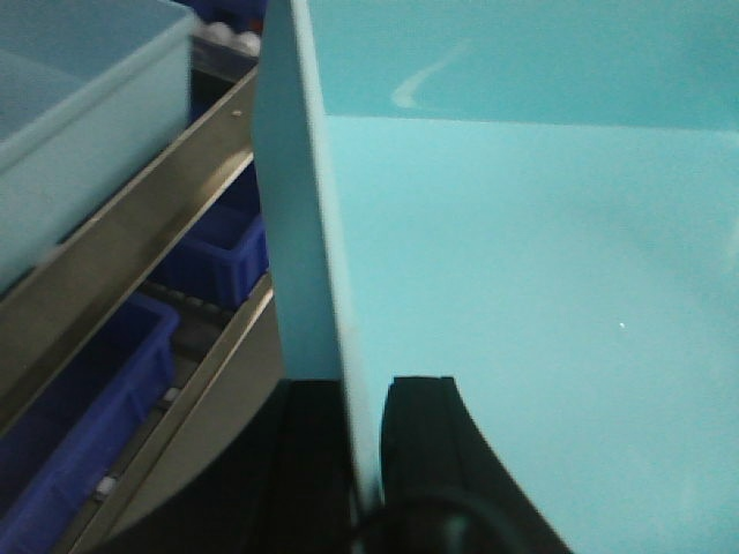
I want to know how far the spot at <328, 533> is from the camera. 6.8 cm
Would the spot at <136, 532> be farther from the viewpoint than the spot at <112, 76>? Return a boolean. false
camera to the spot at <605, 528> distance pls 19.7 cm
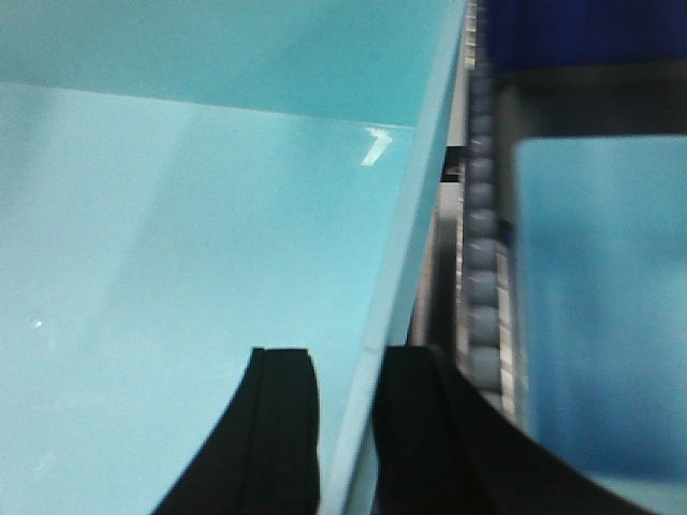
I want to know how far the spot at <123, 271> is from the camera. 22.5 cm
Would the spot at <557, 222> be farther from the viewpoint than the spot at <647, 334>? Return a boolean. true
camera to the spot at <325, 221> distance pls 21.9 cm
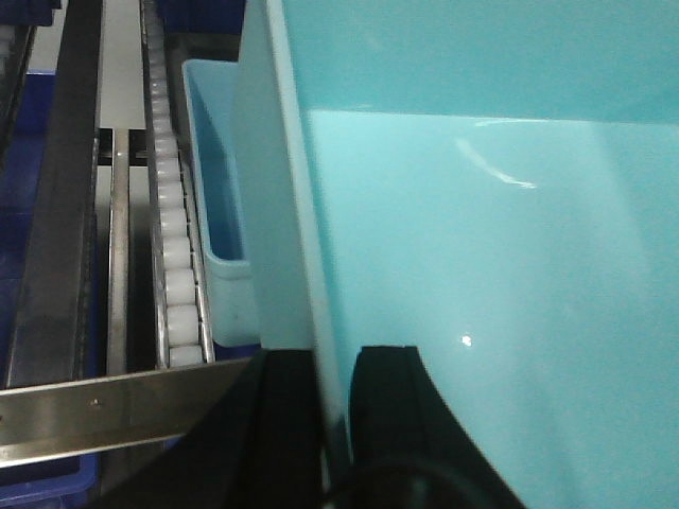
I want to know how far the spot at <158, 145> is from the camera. 56.7 cm
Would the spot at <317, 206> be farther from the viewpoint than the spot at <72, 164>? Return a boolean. false
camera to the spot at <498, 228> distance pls 24.6 cm
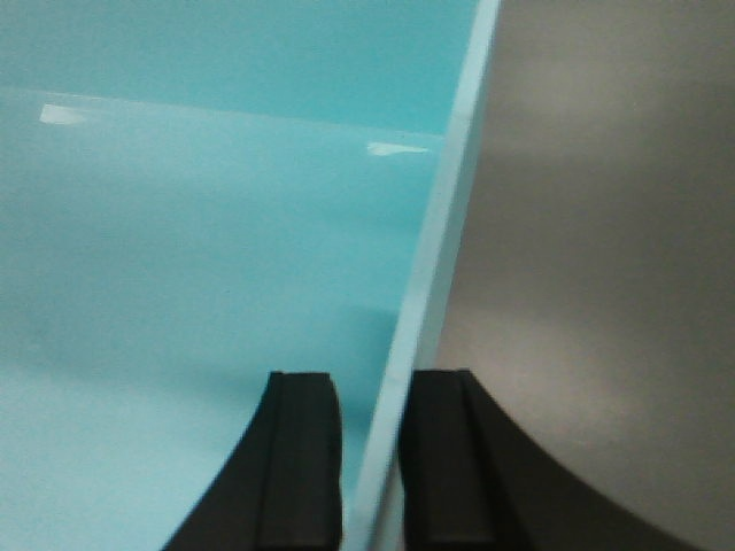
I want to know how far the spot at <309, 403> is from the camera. 9.9 cm
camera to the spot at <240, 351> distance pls 20.8 cm
